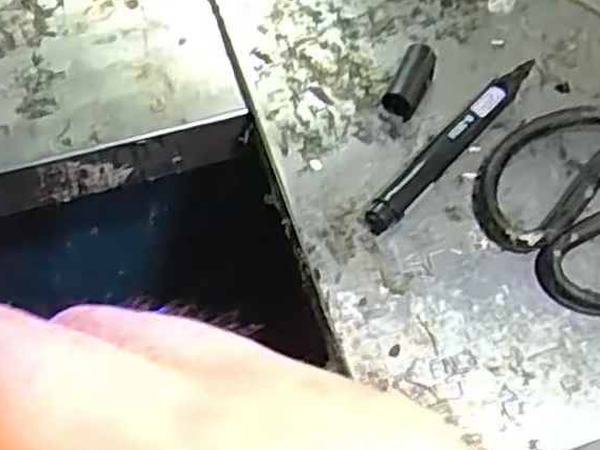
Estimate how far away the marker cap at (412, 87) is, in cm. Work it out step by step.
Opposite edges: (428, 45), (393, 115)
Physical size across the line of sight ~ 4.1 cm
Size in pixels = sqrt((428 - 393)**2 + (115 - 45)**2) = 78 px
Focal length ~ 720 px
Distance from the camera = focal length * physical size / size in pixels = 720 * 4.1 / 78 = 37.8 cm
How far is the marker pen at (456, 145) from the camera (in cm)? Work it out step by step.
Opposite edges: (531, 59), (369, 230)
Physical size across the line of sight ~ 11.9 cm
Size in pixels = sqrt((531 - 369)**2 + (230 - 59)**2) = 236 px
Distance from the camera = focal length * physical size / size in pixels = 720 * 11.9 / 236 = 36.3 cm
